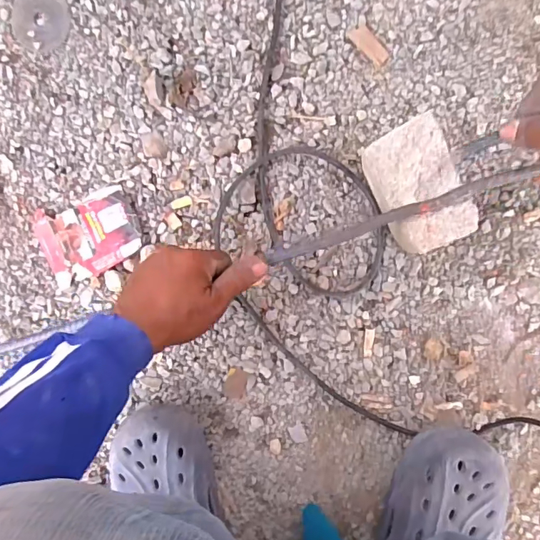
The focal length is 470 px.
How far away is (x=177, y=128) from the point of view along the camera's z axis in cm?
49.6

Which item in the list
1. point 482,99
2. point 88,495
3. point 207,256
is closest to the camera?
point 88,495

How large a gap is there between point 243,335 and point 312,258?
0.11 m

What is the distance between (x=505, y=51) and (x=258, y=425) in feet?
1.49

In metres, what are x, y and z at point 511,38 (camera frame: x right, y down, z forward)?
(0.232, -0.223, 0.471)

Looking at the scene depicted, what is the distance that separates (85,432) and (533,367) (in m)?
0.43

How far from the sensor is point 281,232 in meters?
0.49

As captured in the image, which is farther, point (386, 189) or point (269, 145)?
point (269, 145)

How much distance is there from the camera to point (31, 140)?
512 mm

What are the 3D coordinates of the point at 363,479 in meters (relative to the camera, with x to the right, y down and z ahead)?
(0.100, 0.224, 0.501)

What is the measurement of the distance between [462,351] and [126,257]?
36.4cm

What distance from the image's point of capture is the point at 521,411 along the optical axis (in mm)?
482

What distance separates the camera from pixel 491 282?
48.1 cm

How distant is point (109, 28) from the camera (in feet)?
1.63

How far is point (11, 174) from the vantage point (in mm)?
519

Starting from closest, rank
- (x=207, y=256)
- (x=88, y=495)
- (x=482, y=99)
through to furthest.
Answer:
1. (x=88, y=495)
2. (x=207, y=256)
3. (x=482, y=99)

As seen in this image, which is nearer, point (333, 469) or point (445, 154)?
point (445, 154)

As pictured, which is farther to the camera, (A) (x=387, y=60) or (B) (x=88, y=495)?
(A) (x=387, y=60)

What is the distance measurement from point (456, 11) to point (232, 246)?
31.8cm

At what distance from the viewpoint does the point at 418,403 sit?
48.5 cm

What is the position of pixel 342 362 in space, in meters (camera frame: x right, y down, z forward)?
(0.076, 0.099, 0.499)

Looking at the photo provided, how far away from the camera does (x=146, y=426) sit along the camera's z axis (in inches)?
18.07

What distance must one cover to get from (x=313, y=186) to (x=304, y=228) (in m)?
0.04
